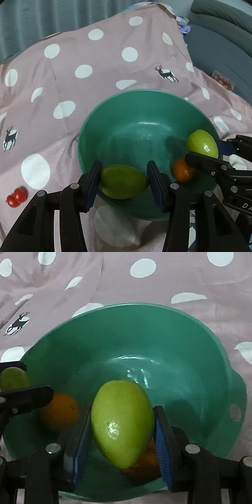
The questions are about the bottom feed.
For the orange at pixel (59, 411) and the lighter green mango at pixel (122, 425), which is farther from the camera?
The orange
